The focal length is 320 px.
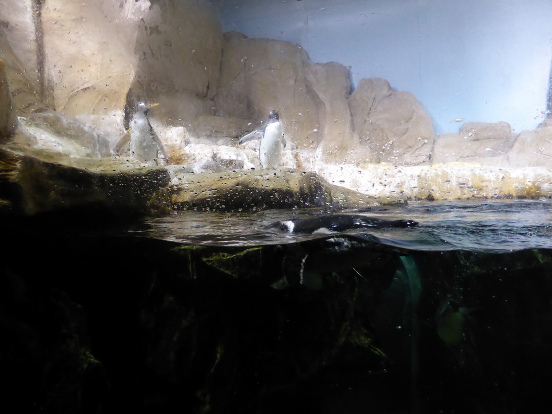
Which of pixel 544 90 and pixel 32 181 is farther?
pixel 544 90

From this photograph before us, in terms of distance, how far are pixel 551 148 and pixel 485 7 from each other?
22.7 feet

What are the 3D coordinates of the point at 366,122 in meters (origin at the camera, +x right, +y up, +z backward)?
(2.65, 2.48, -9.30)

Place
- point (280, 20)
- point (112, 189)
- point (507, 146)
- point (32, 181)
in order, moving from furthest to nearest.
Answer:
point (507, 146)
point (280, 20)
point (112, 189)
point (32, 181)

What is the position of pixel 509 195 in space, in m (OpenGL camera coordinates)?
(4.96, 0.25, -6.76)

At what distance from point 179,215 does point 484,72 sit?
511 cm

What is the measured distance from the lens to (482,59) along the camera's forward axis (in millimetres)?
5057

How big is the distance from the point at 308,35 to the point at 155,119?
3710 millimetres

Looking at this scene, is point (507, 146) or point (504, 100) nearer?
point (504, 100)

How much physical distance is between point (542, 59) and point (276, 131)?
4752mm

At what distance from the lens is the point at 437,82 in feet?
15.6

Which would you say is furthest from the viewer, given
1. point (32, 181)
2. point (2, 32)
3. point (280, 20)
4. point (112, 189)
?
point (2, 32)

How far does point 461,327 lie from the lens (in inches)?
121

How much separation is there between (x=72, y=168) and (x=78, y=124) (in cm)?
523

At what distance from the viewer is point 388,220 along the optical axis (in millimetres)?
3049

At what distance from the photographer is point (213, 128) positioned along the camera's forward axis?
6.41 m

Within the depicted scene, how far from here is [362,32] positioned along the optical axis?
15.7 feet

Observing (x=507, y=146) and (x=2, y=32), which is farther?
(x=507, y=146)

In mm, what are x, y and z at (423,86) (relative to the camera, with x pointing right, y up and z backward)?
(2192, 1802, -4720)

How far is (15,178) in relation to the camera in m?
2.04

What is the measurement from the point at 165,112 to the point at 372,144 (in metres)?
5.76

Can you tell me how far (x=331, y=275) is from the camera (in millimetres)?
3104

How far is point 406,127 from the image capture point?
25.2 feet
